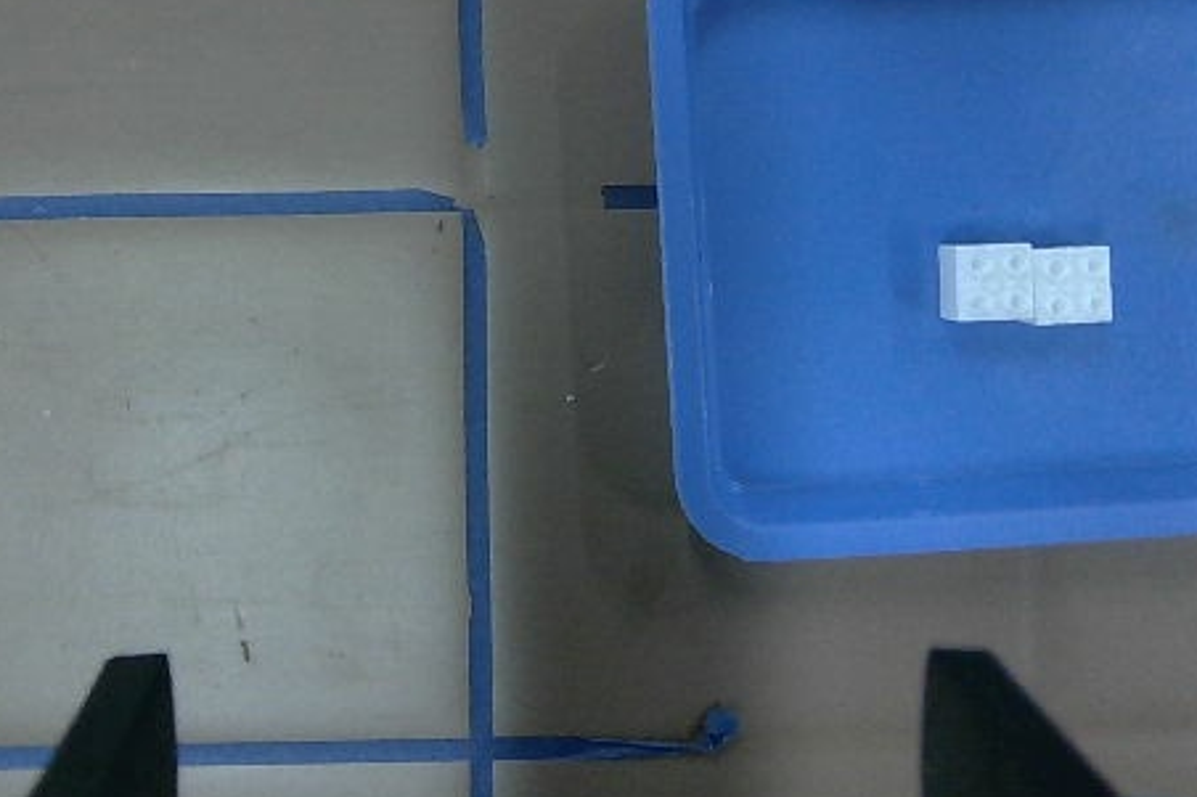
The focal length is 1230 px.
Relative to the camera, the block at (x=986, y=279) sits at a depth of 51.4 cm.
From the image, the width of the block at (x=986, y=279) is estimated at 3.7 cm.
